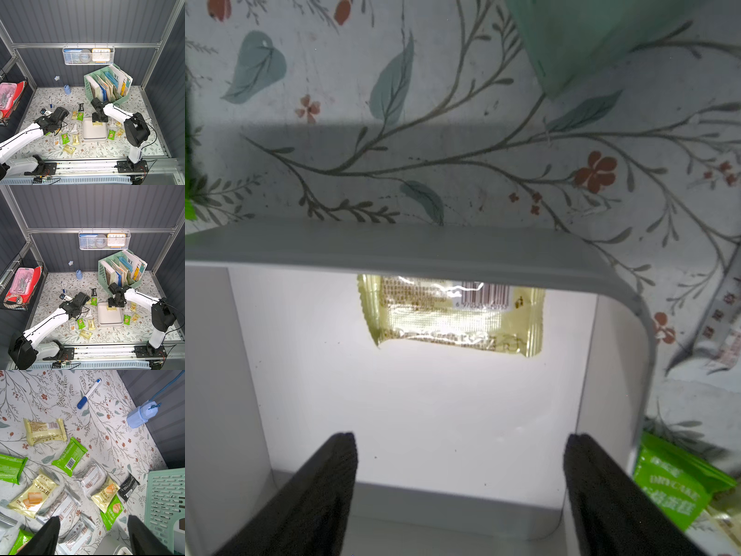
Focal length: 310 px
Any idea how far the spot at (294,337) is from the spot at (467,223) in cm? Round it. -> 11 cm
Please report the distance between the lens and the spot at (445,299). Report lengths in cm. Round it. -> 13 cm
If I'm looking through this camera, how far away is the spot at (228,167) in cm? Round it. -> 15 cm
By what amount is the spot at (294,337) deeper than the spot at (649,107) in cm? Round it. -> 5 cm
Could you estimate how far the spot at (235,119) is from the camera in cm? Round it. -> 14 cm
please estimate depth for the spot at (467,223)
Report lengths in cm. Round it. -> 14 cm
How far is the spot at (235,119) located from the spot at (279,166) in cm? Round it. -> 3 cm
